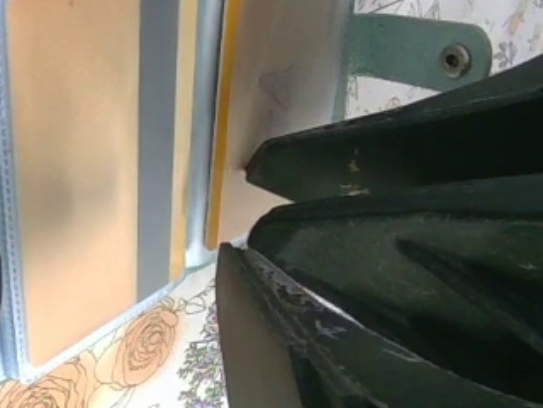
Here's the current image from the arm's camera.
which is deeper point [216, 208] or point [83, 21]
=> Point [216, 208]
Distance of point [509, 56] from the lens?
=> ~413 millimetres
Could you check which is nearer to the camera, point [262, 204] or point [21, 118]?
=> Point [21, 118]
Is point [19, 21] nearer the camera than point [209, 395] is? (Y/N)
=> Y
